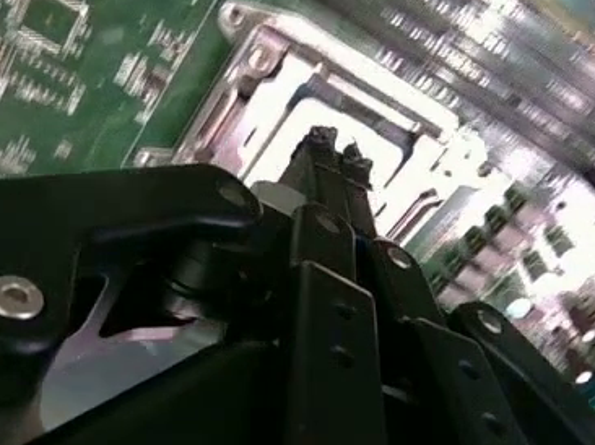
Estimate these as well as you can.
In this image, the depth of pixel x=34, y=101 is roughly 7.8 inches.
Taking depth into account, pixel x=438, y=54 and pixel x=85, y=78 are 4.2 inches apart.
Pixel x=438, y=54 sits 7.5 inches from the camera.
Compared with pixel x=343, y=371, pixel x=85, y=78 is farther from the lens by 4.5 inches.
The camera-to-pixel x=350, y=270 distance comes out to 4.3 inches.
